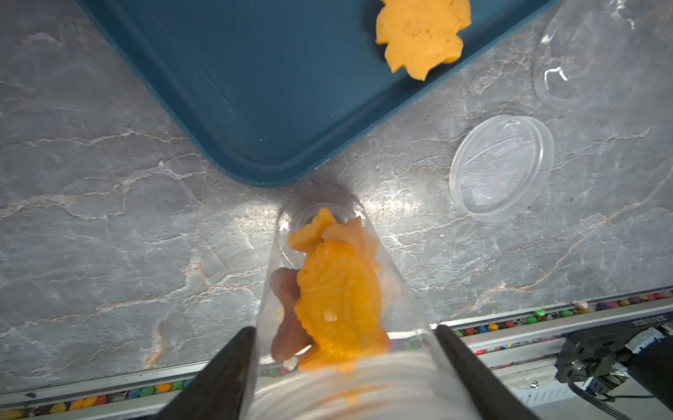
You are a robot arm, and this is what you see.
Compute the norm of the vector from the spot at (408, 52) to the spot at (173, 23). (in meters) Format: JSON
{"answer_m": 0.105}
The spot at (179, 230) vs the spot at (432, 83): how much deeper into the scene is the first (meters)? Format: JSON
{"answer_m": 0.021}
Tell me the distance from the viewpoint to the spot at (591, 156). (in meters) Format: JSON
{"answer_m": 0.167}
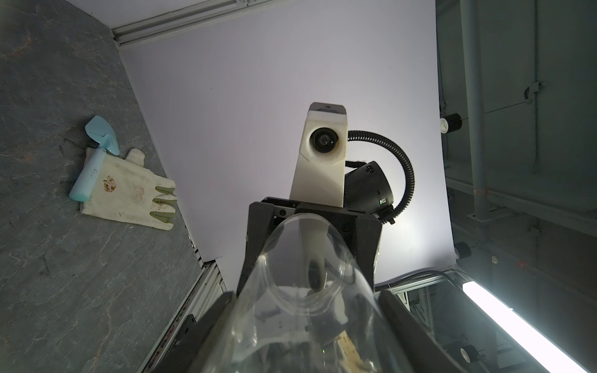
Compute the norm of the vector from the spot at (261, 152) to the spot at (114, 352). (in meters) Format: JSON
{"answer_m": 0.545}
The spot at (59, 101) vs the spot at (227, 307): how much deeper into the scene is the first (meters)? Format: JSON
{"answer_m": 0.296}
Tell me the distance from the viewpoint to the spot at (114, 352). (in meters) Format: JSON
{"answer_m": 0.367}
